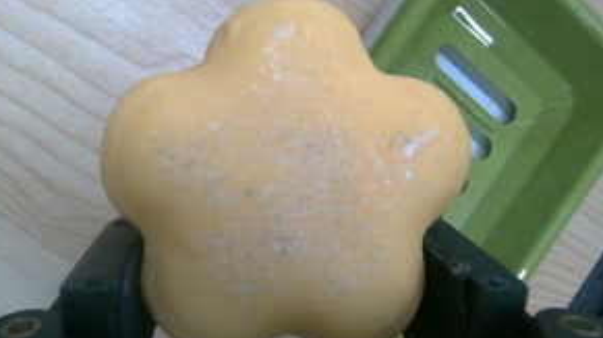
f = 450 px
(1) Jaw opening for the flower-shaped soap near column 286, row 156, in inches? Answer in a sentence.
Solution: Measured across, the flower-shaped soap near column 286, row 156 comes to 2.3 in.
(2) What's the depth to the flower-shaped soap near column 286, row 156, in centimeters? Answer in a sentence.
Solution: Seen from the camera, the flower-shaped soap near column 286, row 156 lies at a depth of 6.9 cm.
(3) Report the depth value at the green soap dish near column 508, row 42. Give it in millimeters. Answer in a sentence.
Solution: The camera sees the green soap dish near column 508, row 42 at a depth of 172 mm.
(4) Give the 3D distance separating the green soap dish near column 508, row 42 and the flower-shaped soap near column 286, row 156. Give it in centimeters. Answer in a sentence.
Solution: The green soap dish near column 508, row 42 and the flower-shaped soap near column 286, row 156 are 15.3 cm apart.
